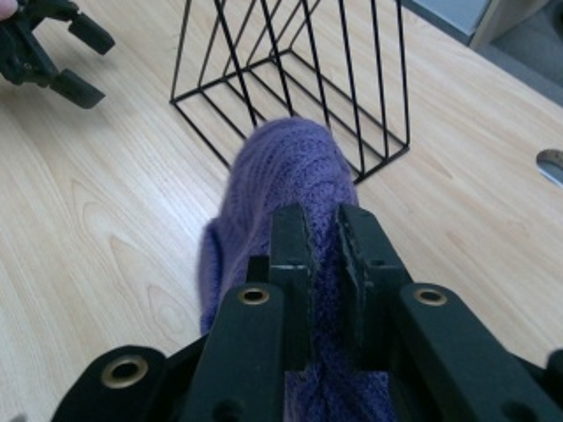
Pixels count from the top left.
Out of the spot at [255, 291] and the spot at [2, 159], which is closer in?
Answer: the spot at [255, 291]
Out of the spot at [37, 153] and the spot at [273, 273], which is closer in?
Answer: the spot at [273, 273]
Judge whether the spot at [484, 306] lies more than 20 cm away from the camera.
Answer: yes
